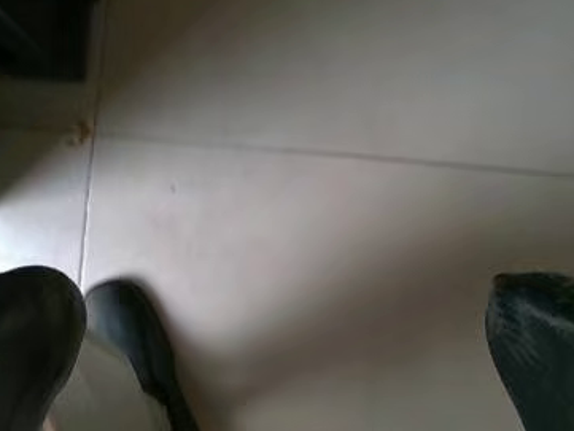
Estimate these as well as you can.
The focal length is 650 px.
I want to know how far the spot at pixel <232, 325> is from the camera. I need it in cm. 63.0 cm.
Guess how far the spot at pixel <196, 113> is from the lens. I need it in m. About 0.652 m.
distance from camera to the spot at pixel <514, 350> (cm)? I'd estimate 9.4 cm.
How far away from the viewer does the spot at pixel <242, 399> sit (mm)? The spot at pixel <242, 399> sits about 620 mm away.
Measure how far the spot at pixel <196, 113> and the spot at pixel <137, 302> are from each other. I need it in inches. Estimated: 7.8 in.
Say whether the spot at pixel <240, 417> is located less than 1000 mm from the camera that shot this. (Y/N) Y.
